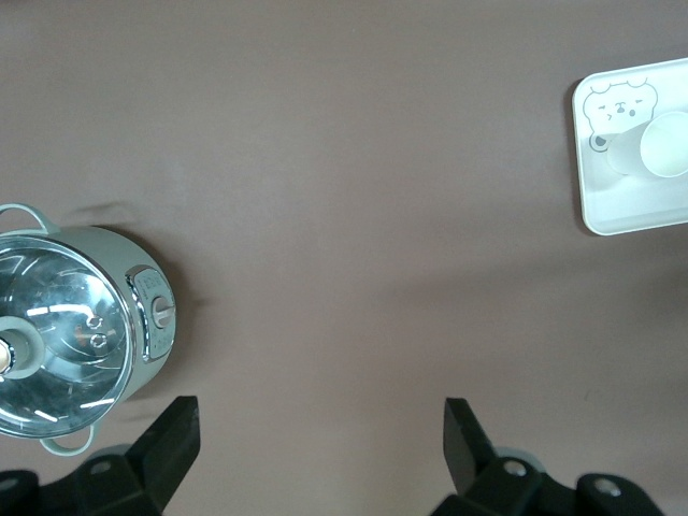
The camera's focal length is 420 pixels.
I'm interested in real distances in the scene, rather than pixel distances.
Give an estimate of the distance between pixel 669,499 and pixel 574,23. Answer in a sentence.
The estimated distance from pixel 574,23 to pixel 669,499 is 729 millimetres.
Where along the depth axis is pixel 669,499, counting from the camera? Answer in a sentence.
The camera depth at pixel 669,499 is 651 millimetres.
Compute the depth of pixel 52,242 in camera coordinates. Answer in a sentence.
Pixel 52,242 appears at a camera distance of 460 millimetres.
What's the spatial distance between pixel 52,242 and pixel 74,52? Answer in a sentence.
In the real scene, pixel 52,242 and pixel 74,52 are separated by 288 millimetres, point to point.
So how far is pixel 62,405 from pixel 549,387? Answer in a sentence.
A straight line from pixel 62,405 to pixel 549,387 would be 672 millimetres long.
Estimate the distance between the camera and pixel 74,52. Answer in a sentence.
The photo places pixel 74,52 at a depth of 564 millimetres.
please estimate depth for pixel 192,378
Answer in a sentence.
In this image, the depth of pixel 192,378 is roughly 626 millimetres.
